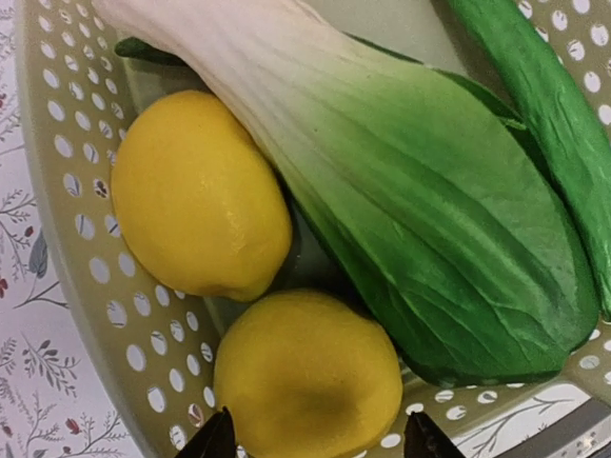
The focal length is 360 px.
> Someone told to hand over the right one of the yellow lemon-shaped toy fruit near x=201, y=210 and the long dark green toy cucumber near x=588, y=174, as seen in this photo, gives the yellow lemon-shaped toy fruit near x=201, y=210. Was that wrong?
yes
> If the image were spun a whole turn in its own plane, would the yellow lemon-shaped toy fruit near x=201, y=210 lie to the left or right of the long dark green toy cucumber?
left
